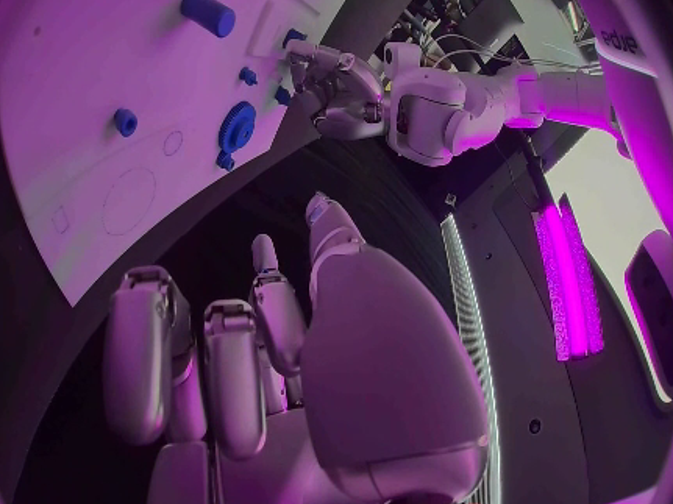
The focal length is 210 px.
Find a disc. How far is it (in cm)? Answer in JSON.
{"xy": [239, 125], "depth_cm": 22.4}
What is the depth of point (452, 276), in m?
2.009
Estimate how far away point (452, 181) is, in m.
2.215
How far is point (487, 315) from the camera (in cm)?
139.5
